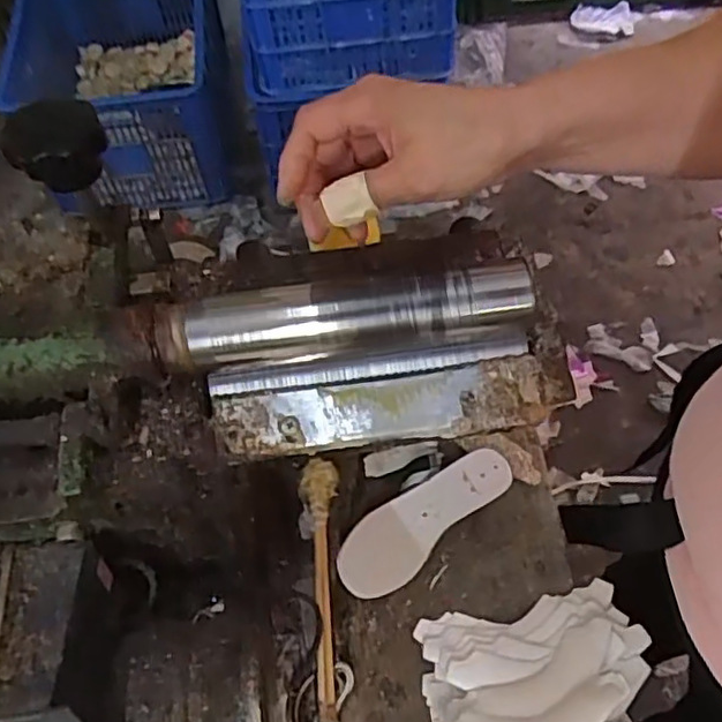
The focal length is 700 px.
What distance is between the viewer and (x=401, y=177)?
0.34 metres

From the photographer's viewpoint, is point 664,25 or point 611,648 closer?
point 611,648

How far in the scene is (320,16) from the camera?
4.397ft

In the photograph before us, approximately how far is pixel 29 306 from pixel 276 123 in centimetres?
118.1

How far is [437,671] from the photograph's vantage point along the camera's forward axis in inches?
18.40

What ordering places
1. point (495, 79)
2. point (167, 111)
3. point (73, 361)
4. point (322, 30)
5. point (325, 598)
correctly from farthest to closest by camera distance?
point (495, 79), point (167, 111), point (322, 30), point (325, 598), point (73, 361)

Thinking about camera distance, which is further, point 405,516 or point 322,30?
point 322,30

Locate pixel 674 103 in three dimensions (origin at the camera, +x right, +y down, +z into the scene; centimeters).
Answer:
(15.1, -12.3, 33.6)

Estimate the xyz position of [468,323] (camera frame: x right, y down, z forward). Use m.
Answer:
(0.053, -0.018, 0.339)

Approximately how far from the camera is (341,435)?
0.35m

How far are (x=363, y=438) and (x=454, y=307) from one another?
3.13 inches

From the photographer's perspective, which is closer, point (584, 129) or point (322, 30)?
point (584, 129)

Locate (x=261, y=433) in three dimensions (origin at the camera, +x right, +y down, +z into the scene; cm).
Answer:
(-4.9, 3.6, 35.1)

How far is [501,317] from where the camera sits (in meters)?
0.34

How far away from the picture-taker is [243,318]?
1.102ft

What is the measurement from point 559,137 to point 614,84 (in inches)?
1.31

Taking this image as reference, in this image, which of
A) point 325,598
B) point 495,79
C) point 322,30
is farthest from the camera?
point 495,79

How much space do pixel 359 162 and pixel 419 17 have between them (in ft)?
3.88

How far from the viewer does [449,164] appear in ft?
1.09

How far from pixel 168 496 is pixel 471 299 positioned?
0.18 meters

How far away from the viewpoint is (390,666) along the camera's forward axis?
483 millimetres

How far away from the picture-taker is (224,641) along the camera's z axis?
357 mm

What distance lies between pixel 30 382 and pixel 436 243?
222 millimetres
